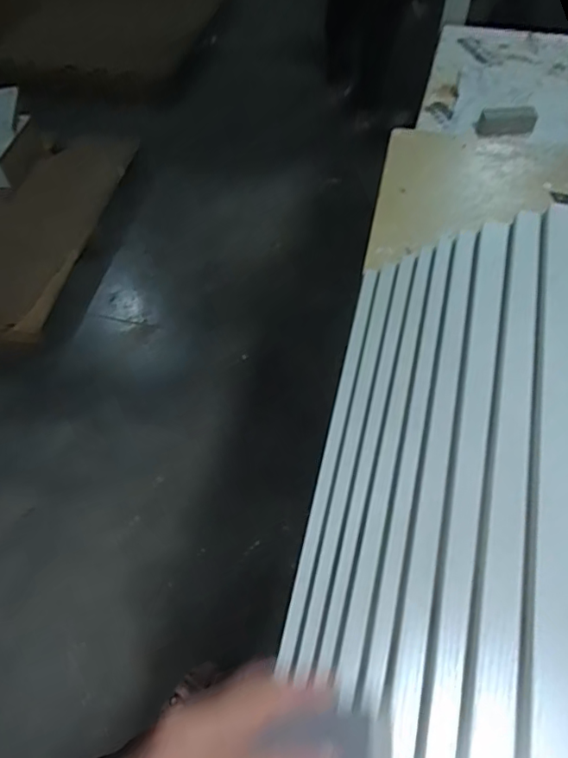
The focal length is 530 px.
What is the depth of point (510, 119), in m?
0.665
